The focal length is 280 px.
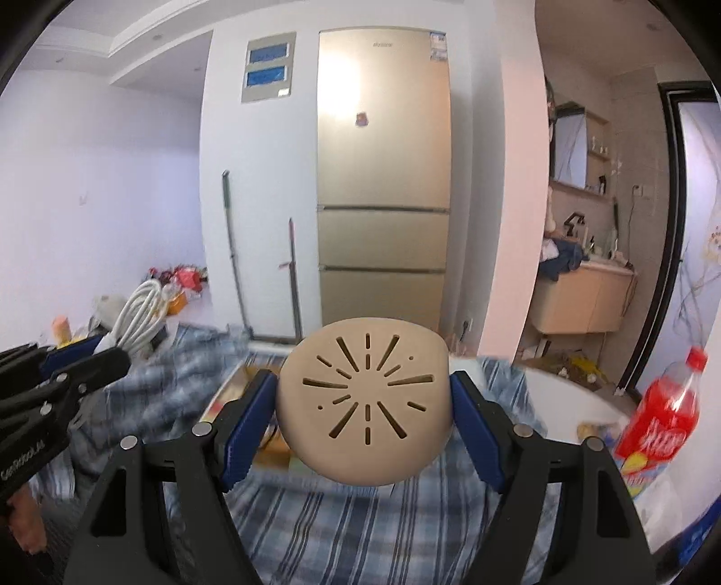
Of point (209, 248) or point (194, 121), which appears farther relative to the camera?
point (194, 121)

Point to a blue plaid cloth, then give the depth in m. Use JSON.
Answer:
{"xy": [361, 518], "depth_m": 0.221}

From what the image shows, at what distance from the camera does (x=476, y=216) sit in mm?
1329

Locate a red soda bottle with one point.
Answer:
[667,405]

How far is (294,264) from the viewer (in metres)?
1.312

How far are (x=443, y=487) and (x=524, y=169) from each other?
3.966 feet

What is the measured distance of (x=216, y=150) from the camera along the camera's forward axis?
1389mm

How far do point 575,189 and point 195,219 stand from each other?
3.894m

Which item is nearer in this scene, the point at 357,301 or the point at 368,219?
the point at 368,219

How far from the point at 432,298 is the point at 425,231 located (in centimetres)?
27.7

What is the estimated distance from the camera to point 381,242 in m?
1.052

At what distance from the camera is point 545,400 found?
37.1 centimetres

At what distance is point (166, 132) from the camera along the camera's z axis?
2177 millimetres

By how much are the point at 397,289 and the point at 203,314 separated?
1941 mm

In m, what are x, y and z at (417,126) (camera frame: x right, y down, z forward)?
(0.215, -0.649, 0.869)

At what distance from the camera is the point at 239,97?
1.249 meters

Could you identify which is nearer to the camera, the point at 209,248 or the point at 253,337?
the point at 209,248

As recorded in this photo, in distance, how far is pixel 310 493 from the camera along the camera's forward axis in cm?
24.8

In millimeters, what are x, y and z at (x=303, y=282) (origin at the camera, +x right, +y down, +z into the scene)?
(-348, -113, 1689)
